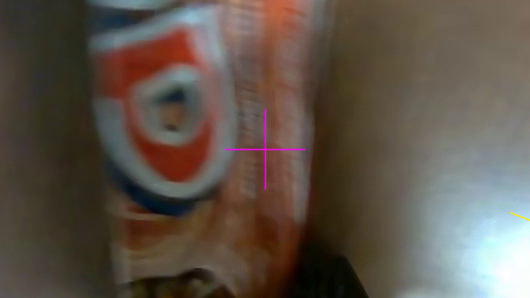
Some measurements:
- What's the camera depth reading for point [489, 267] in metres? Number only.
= 0.088
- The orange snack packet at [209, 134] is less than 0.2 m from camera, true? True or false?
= True
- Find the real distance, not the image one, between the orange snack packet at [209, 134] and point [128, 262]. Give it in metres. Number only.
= 0.035
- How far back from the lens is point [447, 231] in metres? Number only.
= 0.089
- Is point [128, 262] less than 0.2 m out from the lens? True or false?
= True
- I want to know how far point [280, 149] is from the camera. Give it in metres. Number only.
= 0.087
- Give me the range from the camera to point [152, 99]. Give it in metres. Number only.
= 0.084
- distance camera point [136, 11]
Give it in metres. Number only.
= 0.081
